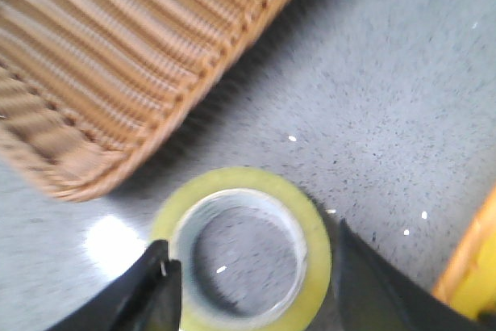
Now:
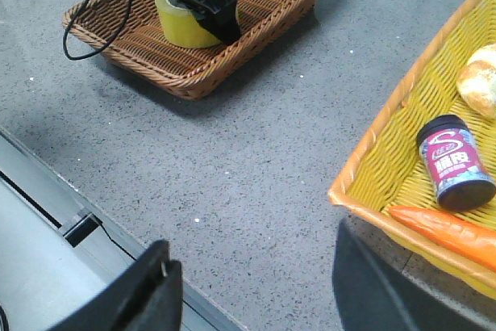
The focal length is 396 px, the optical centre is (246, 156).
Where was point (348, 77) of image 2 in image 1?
[377, 121]
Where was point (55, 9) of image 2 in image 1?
out of view
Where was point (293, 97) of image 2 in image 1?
[283, 163]
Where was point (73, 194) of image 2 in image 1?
out of view
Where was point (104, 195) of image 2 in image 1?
out of view
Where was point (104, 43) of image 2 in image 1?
out of view
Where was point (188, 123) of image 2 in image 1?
[110, 209]
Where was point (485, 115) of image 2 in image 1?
out of view
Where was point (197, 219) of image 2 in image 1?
out of view
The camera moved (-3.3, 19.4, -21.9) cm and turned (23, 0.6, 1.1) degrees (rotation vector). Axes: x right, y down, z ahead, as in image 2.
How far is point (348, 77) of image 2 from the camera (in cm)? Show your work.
In image 1: (377, 121)
Lens distortion: small
With the camera's turn undone = (377, 121) rotated by (-23, -0.6, -1.1) degrees = (379, 281)
Disparity in y = 281 − 77 = 204 px
Pixels from centre = 281 − 156 = 125 px
Depth = (focal length × move down − pixels from centre × move ahead) / disparity = (396 × 19.4 − 125 × (-21.9)) / 204 = (7682.4 − (-2737.5)) / 204 = 10419.9 / 204 = 51.1 cm
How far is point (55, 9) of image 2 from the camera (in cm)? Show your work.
In image 1: out of view, so can't triangulate
Depth ≈ 66.9 cm
